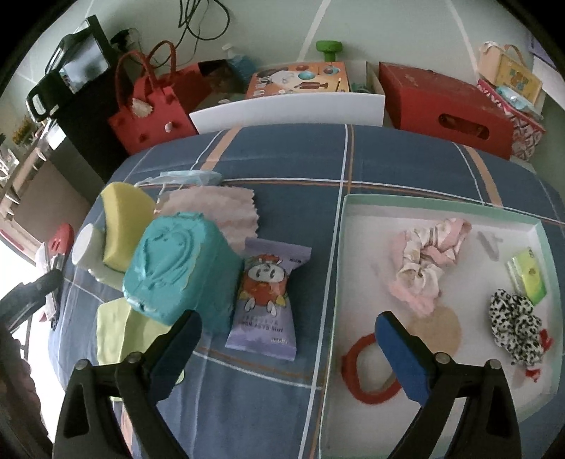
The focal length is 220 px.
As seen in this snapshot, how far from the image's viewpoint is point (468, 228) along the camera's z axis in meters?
0.145

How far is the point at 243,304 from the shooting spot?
0.177 m

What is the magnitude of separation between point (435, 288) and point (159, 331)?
274 millimetres

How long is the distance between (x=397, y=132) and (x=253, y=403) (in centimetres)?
41.2

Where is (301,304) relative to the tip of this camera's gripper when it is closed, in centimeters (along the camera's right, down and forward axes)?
(1.2, 1.3, 5.9)

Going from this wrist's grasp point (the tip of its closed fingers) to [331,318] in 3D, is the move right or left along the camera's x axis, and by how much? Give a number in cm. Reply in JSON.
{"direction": "right", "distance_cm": 3.8}

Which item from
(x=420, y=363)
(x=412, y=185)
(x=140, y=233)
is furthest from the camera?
(x=412, y=185)

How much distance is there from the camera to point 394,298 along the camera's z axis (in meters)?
0.170

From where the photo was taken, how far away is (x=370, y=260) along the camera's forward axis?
191 millimetres

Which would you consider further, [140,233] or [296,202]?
[296,202]

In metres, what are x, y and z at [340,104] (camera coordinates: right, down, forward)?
(0.098, -0.261, 0.320)

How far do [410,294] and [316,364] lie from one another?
0.309ft

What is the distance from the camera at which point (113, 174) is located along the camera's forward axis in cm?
41.5

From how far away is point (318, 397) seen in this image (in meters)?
0.147

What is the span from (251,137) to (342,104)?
6.90 inches

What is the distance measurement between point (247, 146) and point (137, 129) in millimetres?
409

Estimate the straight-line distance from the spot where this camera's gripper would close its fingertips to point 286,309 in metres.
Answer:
0.042

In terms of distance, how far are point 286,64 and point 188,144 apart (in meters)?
0.424

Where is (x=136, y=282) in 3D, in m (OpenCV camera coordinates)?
(-0.113, 0.026, 0.134)

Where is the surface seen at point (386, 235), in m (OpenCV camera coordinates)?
(0.100, -0.013, 0.198)

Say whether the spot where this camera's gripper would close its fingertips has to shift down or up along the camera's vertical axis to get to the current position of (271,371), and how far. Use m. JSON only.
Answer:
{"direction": "down", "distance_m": 0.068}

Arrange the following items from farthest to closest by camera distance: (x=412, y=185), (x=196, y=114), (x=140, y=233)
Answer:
(x=196, y=114)
(x=412, y=185)
(x=140, y=233)

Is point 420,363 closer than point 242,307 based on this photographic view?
Yes

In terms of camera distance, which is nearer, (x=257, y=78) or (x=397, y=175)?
(x=397, y=175)

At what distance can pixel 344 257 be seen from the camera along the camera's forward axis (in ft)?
0.645

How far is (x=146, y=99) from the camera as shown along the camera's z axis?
14.16 inches

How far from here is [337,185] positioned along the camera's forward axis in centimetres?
24.5
